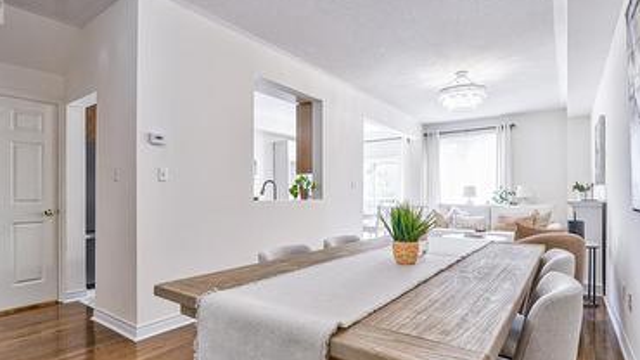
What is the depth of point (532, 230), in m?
3.35
